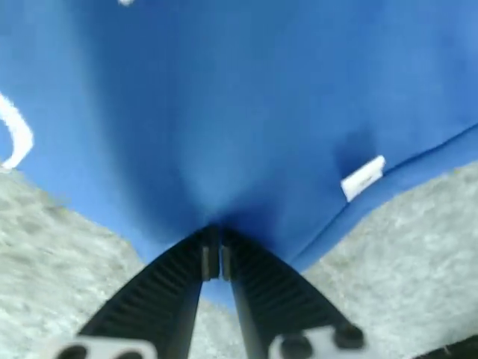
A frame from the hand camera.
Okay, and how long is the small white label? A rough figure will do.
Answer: Approx. 19 mm
